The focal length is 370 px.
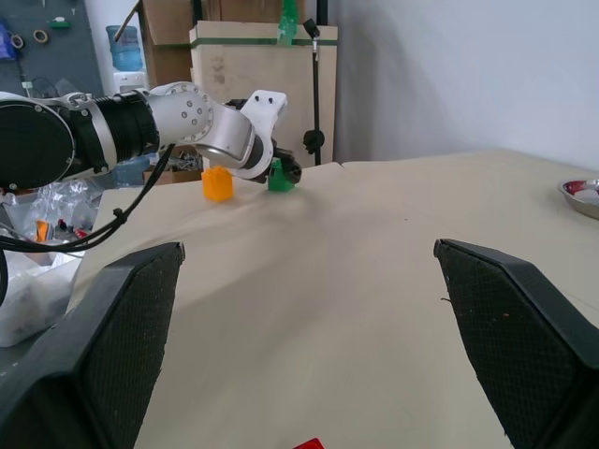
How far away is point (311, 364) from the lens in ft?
0.84

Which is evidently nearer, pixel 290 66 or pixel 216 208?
pixel 216 208

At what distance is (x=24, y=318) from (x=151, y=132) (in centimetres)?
119.3

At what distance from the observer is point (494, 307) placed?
0.08 m

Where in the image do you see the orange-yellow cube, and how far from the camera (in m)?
(216, 184), 0.537 m

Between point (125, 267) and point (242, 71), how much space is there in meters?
1.06

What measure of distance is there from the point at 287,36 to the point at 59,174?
907 mm

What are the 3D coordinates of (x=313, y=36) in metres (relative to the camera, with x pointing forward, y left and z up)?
(1.011, -0.051, 0.515)

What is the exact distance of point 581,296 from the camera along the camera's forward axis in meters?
0.33

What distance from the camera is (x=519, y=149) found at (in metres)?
0.83

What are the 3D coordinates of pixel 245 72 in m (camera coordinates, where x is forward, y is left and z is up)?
(1.042, 0.137, 0.427)

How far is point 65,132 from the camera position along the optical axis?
0.28 meters

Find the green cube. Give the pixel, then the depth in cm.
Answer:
[277, 178], 57.0 cm

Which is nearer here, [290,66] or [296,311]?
[296,311]

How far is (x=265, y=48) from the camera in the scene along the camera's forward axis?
1035 millimetres

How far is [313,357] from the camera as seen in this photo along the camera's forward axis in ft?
0.86

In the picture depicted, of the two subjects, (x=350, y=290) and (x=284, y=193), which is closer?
(x=350, y=290)

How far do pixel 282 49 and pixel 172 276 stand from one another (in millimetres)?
1086

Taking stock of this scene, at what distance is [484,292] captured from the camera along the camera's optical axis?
8.0 centimetres
